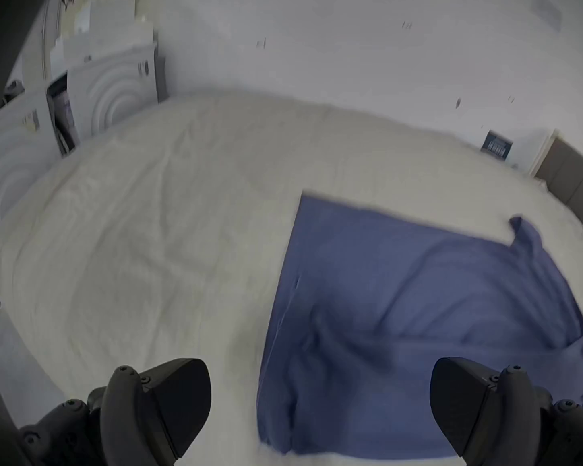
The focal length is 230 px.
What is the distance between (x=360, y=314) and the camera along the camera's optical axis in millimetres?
238

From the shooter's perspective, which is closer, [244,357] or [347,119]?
[244,357]

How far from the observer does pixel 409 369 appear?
190 millimetres

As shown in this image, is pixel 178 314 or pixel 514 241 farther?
pixel 514 241

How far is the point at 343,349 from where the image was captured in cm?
20.5

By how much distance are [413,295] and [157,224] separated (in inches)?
15.07

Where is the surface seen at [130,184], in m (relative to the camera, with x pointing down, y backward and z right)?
(-0.106, -0.396, -0.334)

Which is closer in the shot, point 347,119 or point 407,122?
point 347,119

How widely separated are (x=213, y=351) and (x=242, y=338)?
3.4cm

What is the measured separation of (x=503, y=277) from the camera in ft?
0.890

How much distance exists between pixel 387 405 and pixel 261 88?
4.204ft

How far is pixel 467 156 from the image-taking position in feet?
2.184

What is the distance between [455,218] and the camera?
372 millimetres

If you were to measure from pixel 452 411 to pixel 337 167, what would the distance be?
0.450m

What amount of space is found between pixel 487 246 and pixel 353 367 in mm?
350

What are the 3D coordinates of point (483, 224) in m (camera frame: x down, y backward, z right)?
(-0.028, -0.369, 0.406)

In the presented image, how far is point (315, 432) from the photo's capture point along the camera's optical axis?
0.495 ft

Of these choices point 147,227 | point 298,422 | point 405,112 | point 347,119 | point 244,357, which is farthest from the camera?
point 405,112

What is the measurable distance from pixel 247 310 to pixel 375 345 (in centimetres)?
14.5

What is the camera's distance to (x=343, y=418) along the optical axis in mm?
159

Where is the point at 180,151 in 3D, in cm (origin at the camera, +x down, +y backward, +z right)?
(-19.6, -48.8, -26.6)

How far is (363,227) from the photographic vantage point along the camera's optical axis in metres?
0.334

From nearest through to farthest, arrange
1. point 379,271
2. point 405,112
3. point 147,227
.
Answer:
point 379,271, point 147,227, point 405,112
